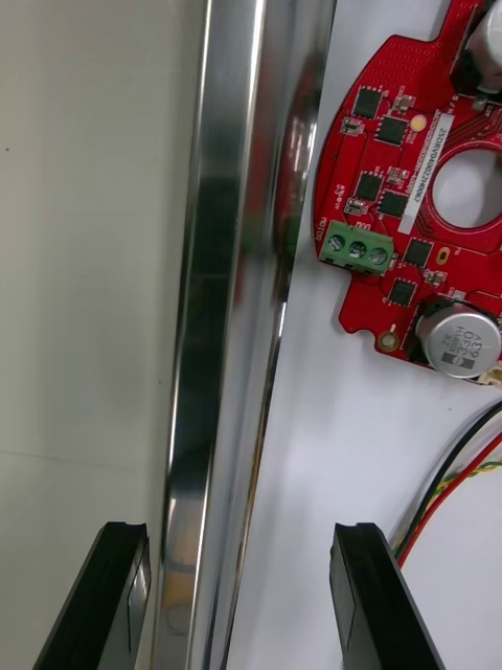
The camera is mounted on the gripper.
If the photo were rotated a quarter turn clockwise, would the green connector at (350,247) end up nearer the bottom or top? bottom
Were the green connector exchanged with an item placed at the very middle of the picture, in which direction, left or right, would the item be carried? right
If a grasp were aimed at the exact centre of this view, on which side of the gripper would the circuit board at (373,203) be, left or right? right
